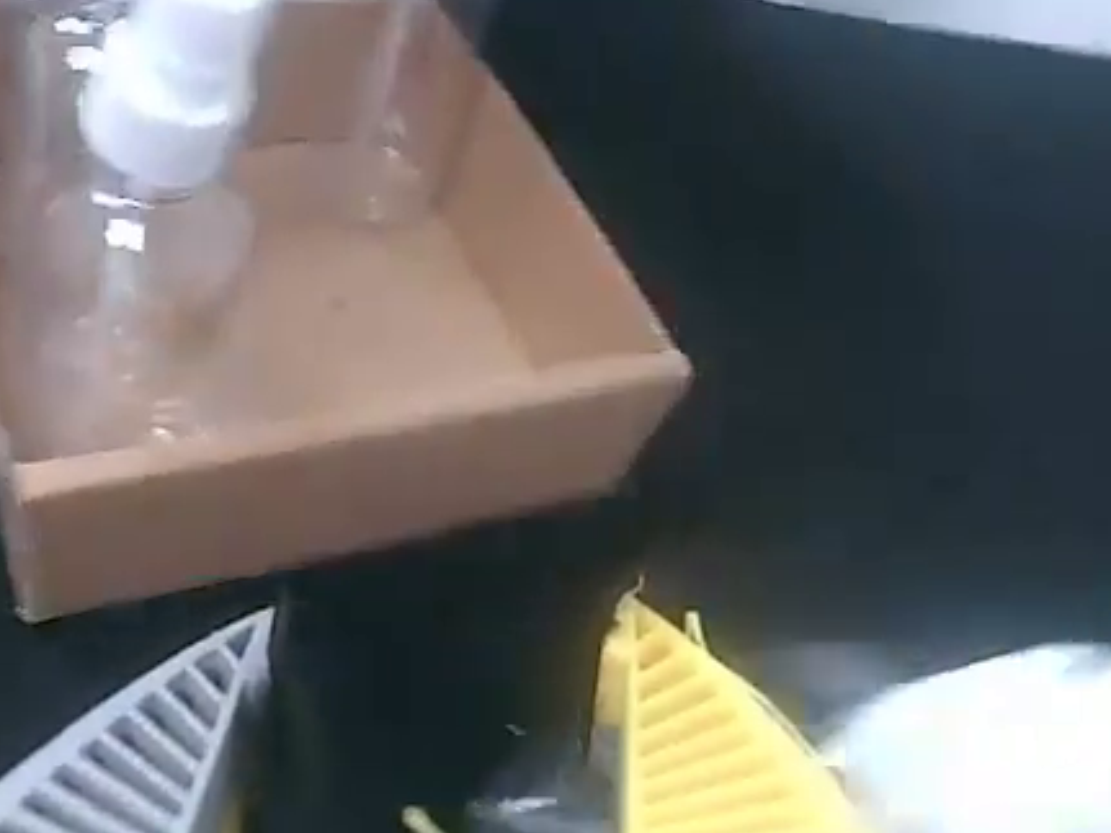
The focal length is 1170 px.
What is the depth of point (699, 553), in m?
0.311
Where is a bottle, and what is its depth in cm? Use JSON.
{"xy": [150, 228], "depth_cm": 20.7}
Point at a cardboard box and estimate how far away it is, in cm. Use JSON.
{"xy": [470, 364], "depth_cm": 32.9}
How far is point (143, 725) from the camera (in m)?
0.104
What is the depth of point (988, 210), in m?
0.448
